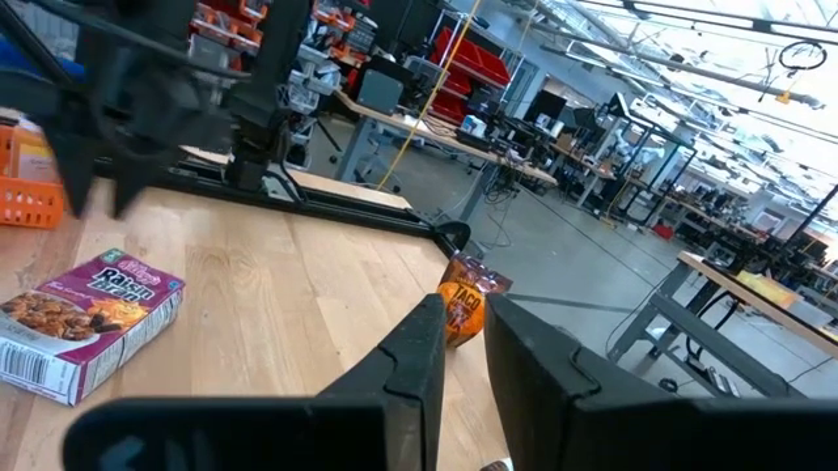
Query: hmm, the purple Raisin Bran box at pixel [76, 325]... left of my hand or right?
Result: left
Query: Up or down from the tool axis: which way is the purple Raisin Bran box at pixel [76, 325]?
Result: down
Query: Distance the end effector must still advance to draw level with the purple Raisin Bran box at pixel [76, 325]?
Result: 154 mm
